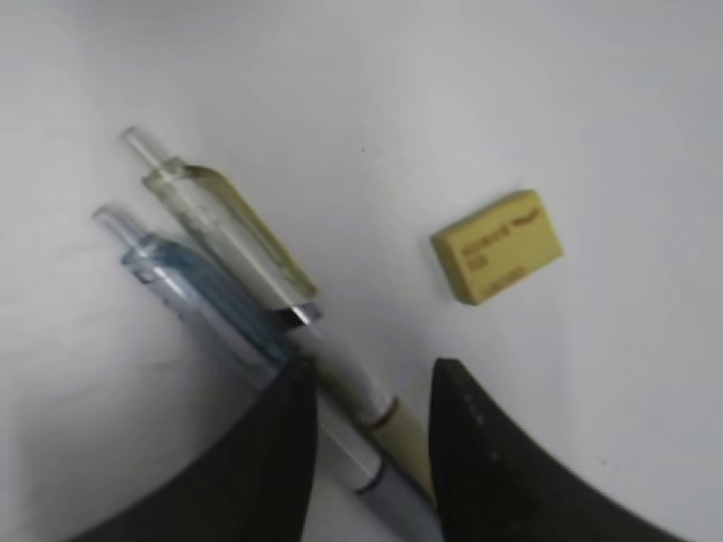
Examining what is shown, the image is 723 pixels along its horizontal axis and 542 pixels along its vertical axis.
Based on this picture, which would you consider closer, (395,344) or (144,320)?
(144,320)

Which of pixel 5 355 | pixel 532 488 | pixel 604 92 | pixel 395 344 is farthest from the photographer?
pixel 604 92

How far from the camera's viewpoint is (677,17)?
189 mm

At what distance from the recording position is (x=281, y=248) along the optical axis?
0.148m

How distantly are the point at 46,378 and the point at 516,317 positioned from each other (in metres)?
0.129

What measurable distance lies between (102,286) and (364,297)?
67 millimetres

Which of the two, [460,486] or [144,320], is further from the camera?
[144,320]

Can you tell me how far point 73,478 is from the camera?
13.4 centimetres

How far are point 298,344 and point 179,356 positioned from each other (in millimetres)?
30

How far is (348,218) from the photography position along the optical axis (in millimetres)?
155

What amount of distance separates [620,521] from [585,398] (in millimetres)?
124

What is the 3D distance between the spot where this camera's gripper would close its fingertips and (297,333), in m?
0.037

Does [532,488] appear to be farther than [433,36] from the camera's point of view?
No

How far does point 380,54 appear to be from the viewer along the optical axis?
157 mm

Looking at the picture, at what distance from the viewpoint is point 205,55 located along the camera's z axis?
142 mm

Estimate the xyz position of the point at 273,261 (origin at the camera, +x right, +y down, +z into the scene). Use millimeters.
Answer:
(-23, 3, 147)

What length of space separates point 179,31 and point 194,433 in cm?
10.2

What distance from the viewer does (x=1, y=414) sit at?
0.423ft

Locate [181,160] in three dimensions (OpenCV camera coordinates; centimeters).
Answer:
(-4.5, -2.2, 14.0)

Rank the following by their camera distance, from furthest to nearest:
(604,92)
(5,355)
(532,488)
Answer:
(604,92) > (5,355) > (532,488)

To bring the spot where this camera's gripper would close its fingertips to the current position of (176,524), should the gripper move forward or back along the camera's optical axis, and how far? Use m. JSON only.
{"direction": "back", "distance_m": 0.057}

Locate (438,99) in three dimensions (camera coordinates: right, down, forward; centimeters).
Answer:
(2.3, -4.4, 16.3)

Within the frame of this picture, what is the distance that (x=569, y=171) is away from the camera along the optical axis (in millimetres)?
177

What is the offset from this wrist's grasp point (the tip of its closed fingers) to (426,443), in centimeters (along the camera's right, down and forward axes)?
(1.6, 1.9, 3.7)

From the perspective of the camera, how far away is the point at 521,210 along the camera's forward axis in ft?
0.513

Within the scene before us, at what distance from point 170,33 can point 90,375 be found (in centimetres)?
8.6

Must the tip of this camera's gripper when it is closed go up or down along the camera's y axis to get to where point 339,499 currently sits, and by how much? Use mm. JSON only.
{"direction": "down", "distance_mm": 34}
